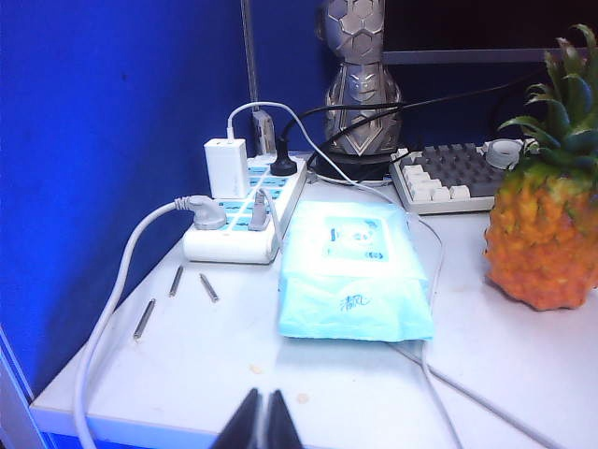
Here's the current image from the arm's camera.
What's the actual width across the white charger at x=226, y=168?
4.9 cm

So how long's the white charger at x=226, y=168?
7.5 cm

